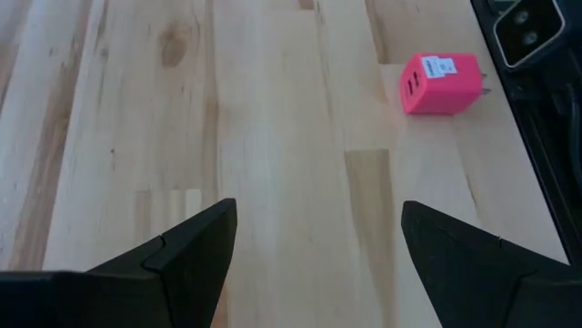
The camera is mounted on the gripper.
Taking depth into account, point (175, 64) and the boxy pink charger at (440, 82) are 19 centimeters apart.
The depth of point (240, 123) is 20 centimeters.
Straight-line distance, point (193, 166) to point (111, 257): 7 centimeters.
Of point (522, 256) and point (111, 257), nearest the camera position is point (522, 256).
